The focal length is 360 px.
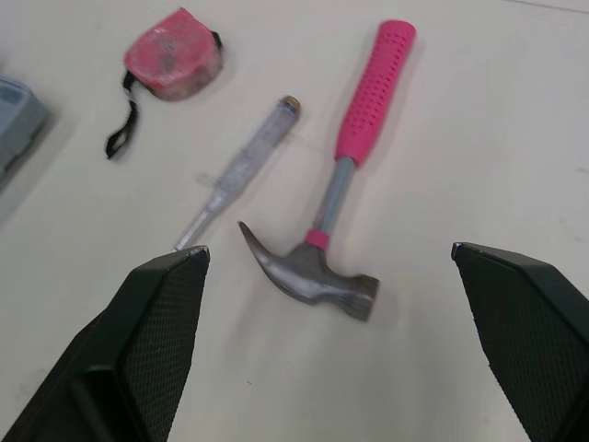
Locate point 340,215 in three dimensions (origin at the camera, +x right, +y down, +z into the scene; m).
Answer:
(0.022, -0.002, 0.189)

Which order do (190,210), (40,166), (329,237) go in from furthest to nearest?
(40,166) > (190,210) > (329,237)

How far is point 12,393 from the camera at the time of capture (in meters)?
0.176

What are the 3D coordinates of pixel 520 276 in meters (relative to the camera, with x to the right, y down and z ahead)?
(0.045, 0.011, 0.073)

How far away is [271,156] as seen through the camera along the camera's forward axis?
215 mm

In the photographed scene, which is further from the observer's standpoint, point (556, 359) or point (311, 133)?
point (311, 133)

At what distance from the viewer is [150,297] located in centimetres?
6.7

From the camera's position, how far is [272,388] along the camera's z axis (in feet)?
0.520

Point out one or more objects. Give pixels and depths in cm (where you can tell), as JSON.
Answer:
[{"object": "clear-handled screwdriver", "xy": [241, 171]}, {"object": "pink tape measure", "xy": [172, 54], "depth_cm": 23.5}, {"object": "pink-handled hammer", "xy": [335, 192], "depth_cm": 18.7}]

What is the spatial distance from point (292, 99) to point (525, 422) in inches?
7.55

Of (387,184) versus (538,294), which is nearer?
(538,294)

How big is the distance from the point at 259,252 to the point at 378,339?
69 millimetres

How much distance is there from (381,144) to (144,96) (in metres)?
0.168

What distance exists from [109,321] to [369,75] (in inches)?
7.52

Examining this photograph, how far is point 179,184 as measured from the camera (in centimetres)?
21.6

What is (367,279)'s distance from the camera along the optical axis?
0.542ft

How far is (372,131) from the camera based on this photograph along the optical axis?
19.6 centimetres

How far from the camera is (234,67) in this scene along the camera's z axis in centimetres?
25.3
